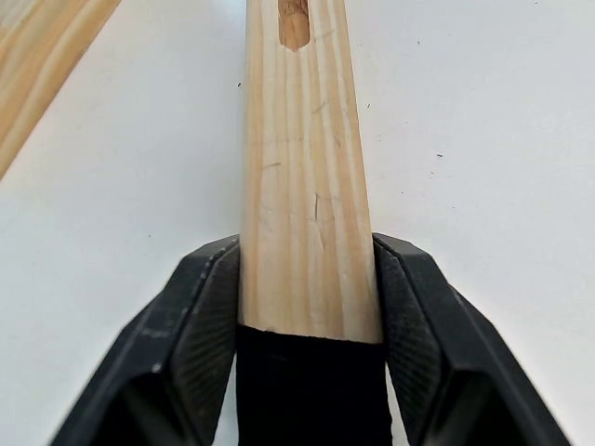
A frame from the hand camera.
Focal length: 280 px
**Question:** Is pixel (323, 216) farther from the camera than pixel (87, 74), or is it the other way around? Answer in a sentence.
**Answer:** As for pixel (323, 216) and pixel (87, 74), the farther away is pixel (87, 74).

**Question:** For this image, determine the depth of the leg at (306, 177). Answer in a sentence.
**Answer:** The camera is separated from the leg at (306, 177) by 8.9 cm.

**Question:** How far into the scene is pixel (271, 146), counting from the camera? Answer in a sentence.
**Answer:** The depth of pixel (271, 146) is 9.5 cm.

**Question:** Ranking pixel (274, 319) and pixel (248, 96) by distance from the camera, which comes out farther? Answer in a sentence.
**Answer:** In terms of distance to the camera, between pixel (274, 319) and pixel (248, 96) the larger belongs to pixel (248, 96).

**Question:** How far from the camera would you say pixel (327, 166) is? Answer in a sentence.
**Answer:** The estimated depth of pixel (327, 166) from the camera is 9.0 cm.

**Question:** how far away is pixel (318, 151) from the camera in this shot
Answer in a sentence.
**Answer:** Pixel (318, 151) appears at a camera distance of 9.2 cm.

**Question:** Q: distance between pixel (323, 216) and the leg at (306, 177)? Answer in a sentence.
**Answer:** The segment joining pixel (323, 216) and the leg at (306, 177) has a length of 1.5 cm.

